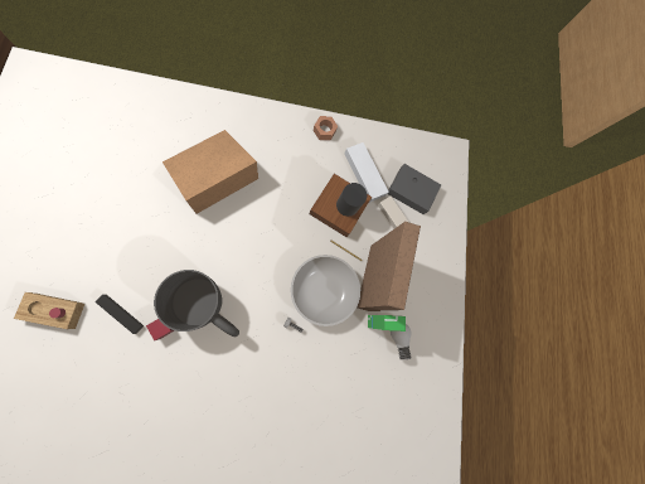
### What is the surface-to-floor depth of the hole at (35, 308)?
6 millimeters.

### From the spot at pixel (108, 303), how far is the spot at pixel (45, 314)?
67 millimeters.

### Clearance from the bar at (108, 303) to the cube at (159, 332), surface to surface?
9 millimeters.

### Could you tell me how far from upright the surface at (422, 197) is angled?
89°.

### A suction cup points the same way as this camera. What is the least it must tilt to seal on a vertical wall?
75°.

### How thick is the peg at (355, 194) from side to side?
33 millimeters.

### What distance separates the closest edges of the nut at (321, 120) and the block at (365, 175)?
30 millimeters.

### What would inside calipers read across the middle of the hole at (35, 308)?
16 millimeters.

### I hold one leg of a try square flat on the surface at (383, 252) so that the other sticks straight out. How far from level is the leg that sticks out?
0°.

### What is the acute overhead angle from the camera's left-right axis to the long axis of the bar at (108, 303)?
38°.

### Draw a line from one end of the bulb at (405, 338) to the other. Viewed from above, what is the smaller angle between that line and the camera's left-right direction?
82°.

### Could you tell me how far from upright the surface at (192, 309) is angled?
90°.

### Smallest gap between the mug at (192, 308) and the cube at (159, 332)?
8 millimeters.

